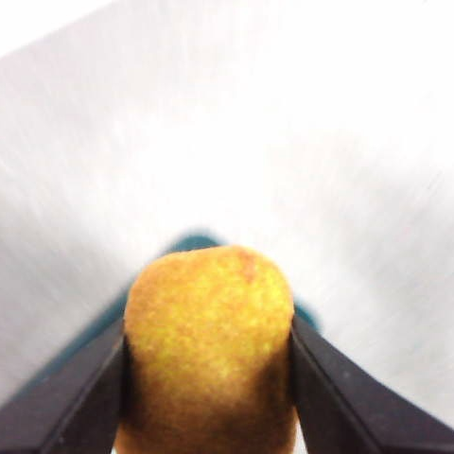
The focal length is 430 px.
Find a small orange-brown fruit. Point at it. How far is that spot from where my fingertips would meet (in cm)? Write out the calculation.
Where the fingertips would meet: pixel (213, 330), depth ≈ 12.3 cm
Small orange-brown fruit: pixel (209, 311), depth ≈ 10.4 cm
Ahead = object depth - fingertip depth = 10.4 - 12.3 = -1.9 cm
Right of the fingertips ≈ -0.1 cm
Down from the fingertips ≈ -0.9 cm
Straight-line distance = √(ahead² + right² + down²) = √((-1.9)² + (-0.1)² + (-0.9)²) = 2.1 cm
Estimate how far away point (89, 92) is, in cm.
52.9
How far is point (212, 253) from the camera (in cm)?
12.2
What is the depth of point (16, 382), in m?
0.350
